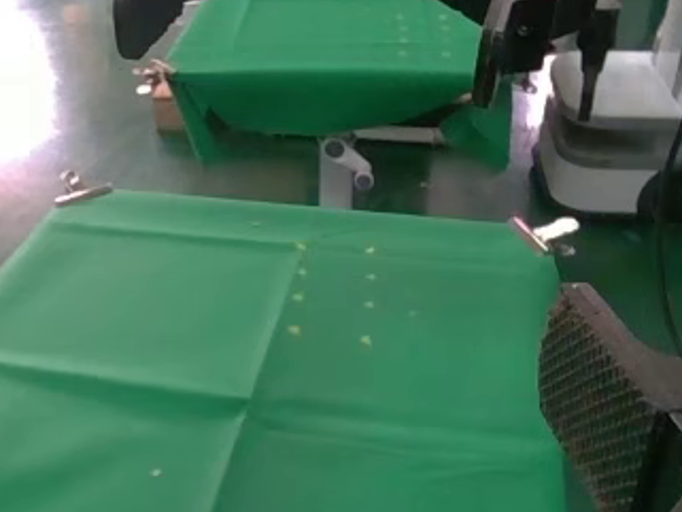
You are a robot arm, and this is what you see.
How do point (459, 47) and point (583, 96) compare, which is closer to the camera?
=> Point (459, 47).
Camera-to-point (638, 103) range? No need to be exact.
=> 2.4 m.
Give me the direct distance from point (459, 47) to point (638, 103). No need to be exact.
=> 0.8 m.
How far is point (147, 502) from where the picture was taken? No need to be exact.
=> 0.7 m.
